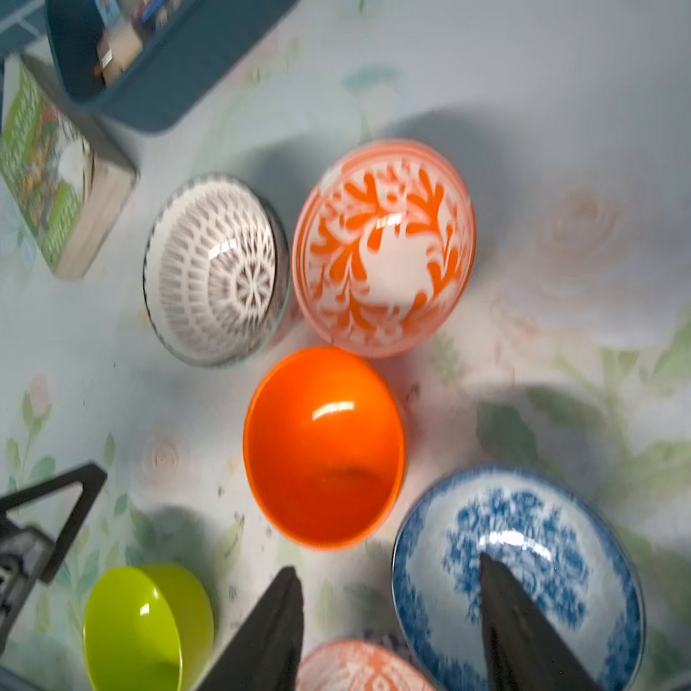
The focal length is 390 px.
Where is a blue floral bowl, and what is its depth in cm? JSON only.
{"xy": [501, 512], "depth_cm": 22.9}
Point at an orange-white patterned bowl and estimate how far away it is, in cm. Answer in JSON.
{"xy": [386, 226], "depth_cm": 26.3}
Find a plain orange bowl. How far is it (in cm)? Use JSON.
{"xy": [325, 444], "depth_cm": 27.3}
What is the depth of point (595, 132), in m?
0.23
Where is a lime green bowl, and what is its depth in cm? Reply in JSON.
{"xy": [148, 612], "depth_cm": 33.7}
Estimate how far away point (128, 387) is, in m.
0.39
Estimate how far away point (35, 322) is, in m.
0.46
